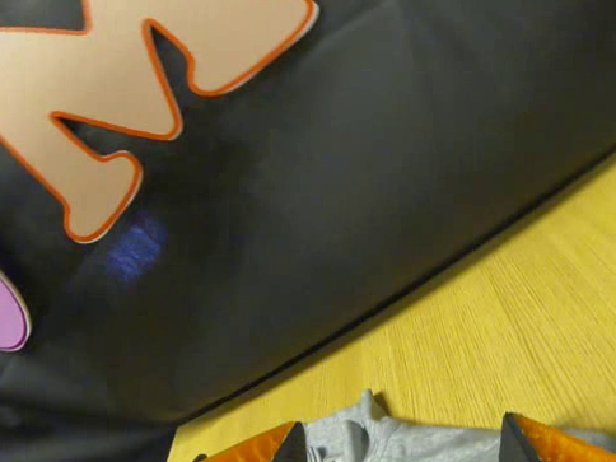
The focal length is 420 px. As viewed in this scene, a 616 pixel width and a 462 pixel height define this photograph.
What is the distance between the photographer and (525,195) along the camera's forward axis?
0.38m

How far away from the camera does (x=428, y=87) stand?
0.34 meters

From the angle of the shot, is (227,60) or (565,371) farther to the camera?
(227,60)

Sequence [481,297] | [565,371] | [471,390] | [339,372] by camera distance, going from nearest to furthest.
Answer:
[565,371] < [471,390] < [481,297] < [339,372]

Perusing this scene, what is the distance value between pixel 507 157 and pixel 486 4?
0.577 ft

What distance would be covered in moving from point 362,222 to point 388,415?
219 mm

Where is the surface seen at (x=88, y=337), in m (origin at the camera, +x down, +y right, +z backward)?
(0.150, -0.299, -0.472)

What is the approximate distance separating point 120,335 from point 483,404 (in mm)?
428

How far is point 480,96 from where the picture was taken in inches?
13.39

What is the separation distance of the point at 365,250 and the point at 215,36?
0.931 feet

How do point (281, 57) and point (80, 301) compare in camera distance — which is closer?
point (281, 57)

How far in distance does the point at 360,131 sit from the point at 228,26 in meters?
0.17

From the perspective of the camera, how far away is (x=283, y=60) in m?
0.35

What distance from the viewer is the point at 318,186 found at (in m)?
0.39

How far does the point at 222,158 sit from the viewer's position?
1.261ft

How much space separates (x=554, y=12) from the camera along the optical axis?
0.29 meters

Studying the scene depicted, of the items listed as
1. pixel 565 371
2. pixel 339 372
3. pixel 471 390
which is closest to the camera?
pixel 565 371

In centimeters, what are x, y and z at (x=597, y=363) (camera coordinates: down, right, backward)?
(11.5, 21.6, -23.9)

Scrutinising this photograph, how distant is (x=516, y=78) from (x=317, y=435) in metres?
0.47

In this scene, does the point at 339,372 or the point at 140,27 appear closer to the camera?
the point at 140,27

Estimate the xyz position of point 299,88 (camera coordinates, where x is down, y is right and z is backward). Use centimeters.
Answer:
(-14.7, -1.2, -35.5)

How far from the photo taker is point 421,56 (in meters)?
0.33

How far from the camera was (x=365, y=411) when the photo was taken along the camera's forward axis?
348 millimetres
